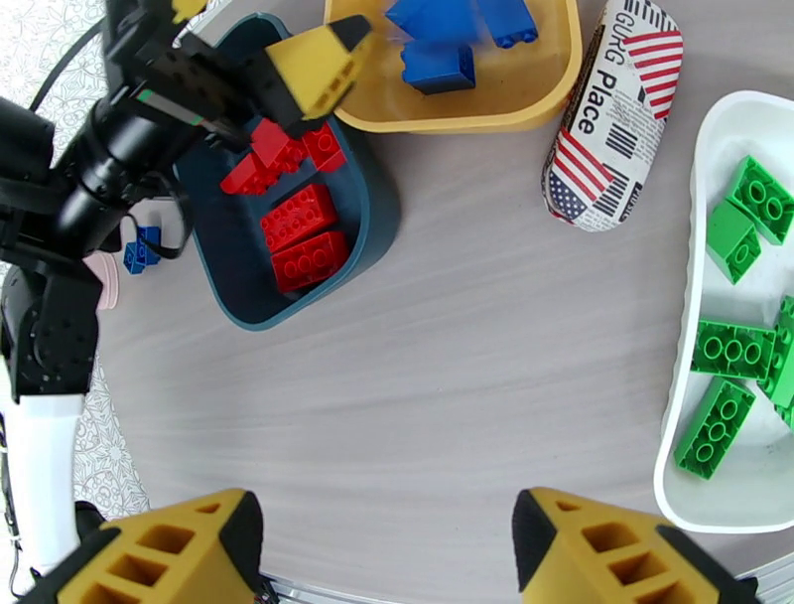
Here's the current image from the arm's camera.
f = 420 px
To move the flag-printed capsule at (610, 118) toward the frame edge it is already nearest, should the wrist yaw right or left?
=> left
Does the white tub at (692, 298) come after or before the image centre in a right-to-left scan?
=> before
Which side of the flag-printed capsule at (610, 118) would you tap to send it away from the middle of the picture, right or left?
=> left
